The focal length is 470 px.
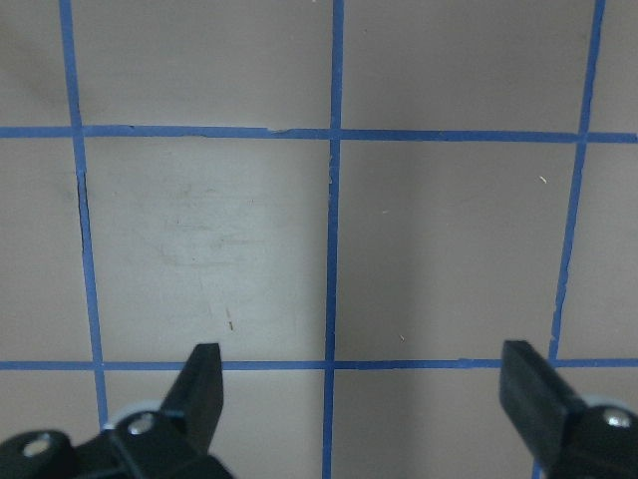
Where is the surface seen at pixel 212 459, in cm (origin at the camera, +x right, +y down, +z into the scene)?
(-2.0, 3.8, 8.0)

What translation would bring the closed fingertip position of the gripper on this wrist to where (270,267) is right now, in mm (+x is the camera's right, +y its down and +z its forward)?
(-68, -9, 307)

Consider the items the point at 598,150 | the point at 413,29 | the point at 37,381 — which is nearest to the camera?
the point at 413,29

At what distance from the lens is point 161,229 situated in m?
0.453

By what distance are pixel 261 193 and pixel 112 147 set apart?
0.473ft

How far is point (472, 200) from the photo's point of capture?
458 mm

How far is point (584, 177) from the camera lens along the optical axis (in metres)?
0.458

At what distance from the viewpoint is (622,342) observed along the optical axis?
1.641 ft

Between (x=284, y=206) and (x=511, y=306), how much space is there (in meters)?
0.257

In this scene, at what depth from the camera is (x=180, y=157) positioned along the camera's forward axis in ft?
1.439

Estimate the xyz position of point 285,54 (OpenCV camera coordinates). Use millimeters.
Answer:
(-38, -166, 422)

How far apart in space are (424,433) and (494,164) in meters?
0.300

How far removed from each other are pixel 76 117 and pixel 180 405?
1.318 feet

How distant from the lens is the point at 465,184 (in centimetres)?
45.5

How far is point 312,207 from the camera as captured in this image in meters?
0.454

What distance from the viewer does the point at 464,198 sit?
18.03 inches

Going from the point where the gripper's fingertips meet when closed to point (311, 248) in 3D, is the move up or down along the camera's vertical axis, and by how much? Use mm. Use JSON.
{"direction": "up", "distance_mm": 28}

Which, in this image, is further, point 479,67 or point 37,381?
point 37,381

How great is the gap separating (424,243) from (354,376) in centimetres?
16.0

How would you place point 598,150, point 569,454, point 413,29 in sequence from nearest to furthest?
point 569,454 → point 413,29 → point 598,150

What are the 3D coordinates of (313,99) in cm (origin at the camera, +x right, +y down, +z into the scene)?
(-1.3, -12.8, 43.1)

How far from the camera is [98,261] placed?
0.458 metres

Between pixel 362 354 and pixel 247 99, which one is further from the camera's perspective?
pixel 362 354

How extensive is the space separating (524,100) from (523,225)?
0.120 metres

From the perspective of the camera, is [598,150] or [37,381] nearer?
[598,150]

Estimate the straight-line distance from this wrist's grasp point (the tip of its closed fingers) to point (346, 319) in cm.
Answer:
32.6

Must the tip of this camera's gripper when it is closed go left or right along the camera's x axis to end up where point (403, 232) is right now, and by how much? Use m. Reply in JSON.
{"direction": "right", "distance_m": 0.064}
